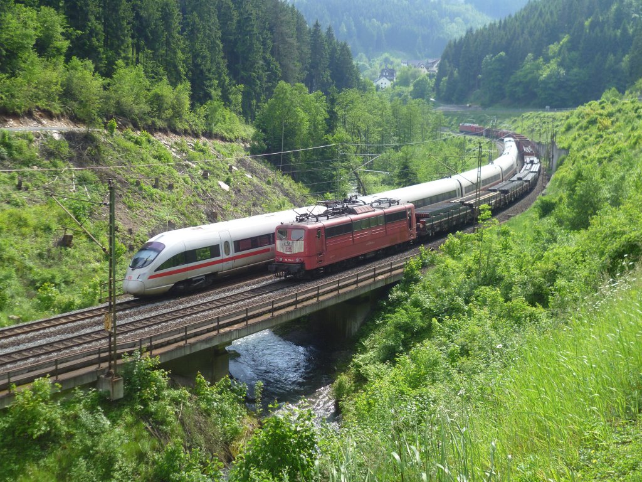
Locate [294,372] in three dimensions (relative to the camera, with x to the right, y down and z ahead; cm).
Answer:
(-116, 585, 2456)

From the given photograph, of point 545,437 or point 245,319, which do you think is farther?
point 245,319

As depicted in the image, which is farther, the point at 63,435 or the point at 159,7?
the point at 159,7

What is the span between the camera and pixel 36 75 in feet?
111

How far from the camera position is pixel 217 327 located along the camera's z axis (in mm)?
18844

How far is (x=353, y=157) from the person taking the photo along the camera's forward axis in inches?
2452

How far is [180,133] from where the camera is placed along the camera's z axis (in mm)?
47844

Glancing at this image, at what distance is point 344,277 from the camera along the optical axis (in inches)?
1049

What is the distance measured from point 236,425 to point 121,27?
133ft

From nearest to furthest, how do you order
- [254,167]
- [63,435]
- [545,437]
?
[545,437]
[63,435]
[254,167]

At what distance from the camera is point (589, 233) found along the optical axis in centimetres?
2319

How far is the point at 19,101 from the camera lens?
1275 inches

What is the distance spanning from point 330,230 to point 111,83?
1033 inches

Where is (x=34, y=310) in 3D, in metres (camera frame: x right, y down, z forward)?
(-11.44, 2.79, 21.97)

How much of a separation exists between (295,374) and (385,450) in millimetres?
16248

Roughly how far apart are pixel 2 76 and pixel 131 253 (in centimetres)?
1294

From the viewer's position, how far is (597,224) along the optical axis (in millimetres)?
23656

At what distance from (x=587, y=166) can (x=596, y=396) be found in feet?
91.2

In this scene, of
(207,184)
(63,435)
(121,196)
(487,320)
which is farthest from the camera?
(207,184)

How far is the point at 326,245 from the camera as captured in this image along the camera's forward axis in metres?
26.5

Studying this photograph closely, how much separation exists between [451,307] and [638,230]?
28.5ft

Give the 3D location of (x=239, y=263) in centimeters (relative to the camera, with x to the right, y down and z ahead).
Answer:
(-386, 106, 2622)
